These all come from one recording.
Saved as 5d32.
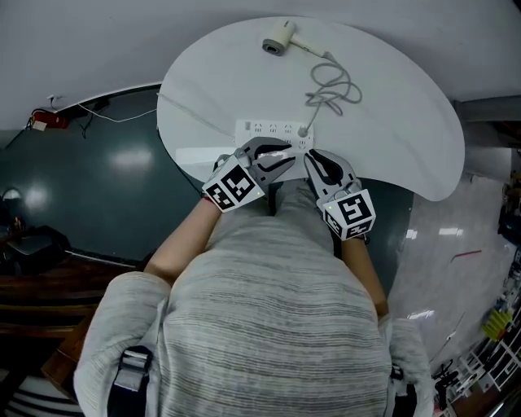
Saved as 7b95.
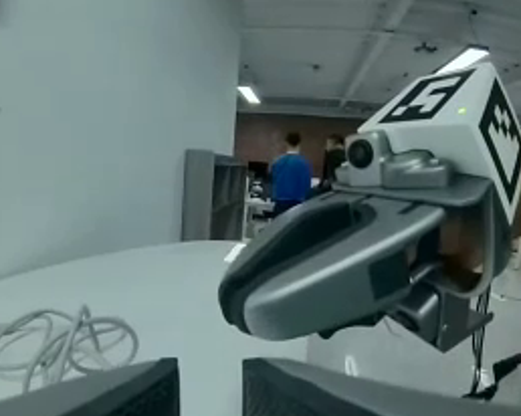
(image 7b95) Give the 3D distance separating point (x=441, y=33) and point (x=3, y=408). 394.6 centimetres
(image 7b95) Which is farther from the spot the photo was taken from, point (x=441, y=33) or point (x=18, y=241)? point (x=441, y=33)
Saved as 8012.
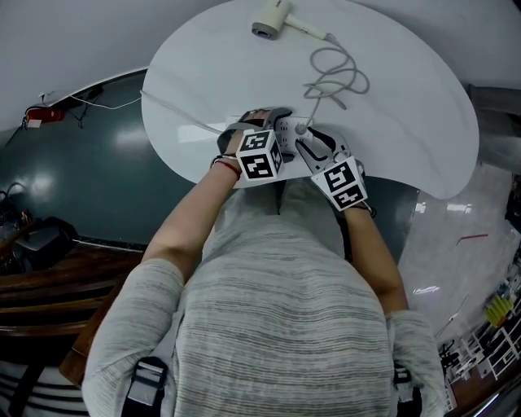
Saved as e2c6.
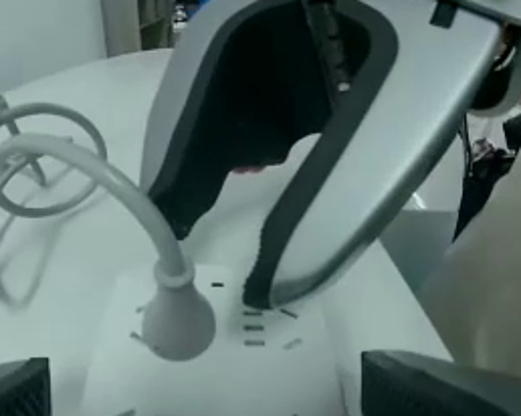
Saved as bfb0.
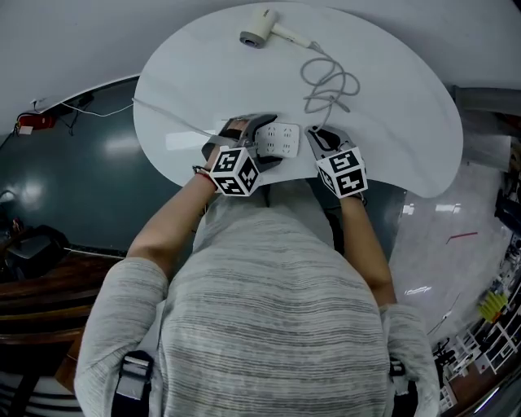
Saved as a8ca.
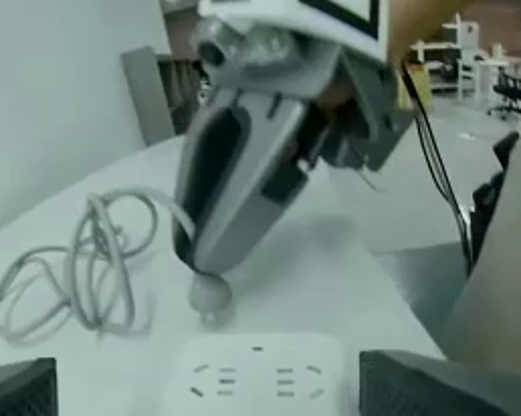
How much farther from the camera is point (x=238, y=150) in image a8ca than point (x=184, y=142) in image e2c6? 5.1 centimetres
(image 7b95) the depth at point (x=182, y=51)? 112.9 centimetres
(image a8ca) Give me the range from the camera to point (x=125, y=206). 40.5 centimetres
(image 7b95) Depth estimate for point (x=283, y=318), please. 11.3 centimetres
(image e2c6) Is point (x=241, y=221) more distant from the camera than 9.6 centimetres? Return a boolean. true
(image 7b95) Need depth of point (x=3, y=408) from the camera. 5.4 centimetres
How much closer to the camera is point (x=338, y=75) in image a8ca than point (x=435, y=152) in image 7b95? 2.1 centimetres
